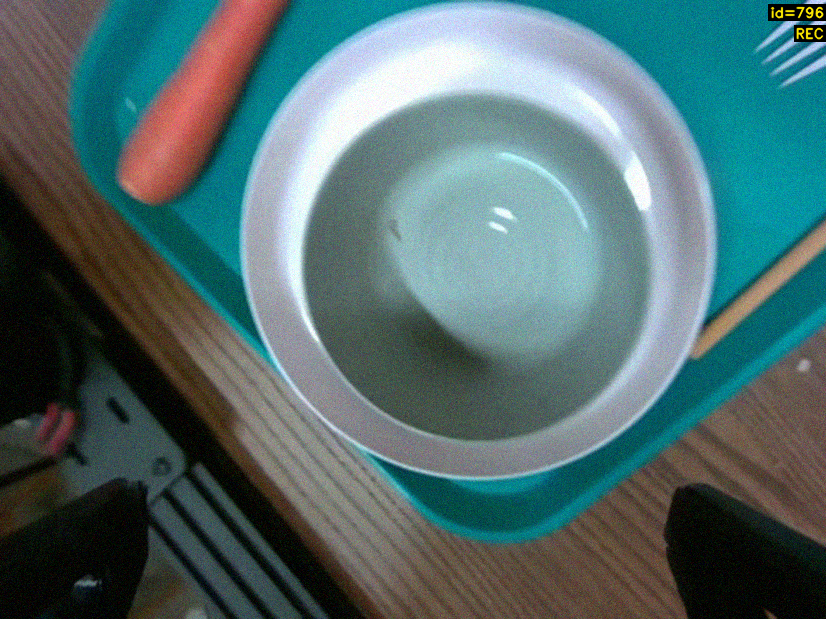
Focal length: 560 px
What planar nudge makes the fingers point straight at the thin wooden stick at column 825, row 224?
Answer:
5.9 inches right / 0.6 inches up
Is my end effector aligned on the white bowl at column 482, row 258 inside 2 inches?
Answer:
Yes
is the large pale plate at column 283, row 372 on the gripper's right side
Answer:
No
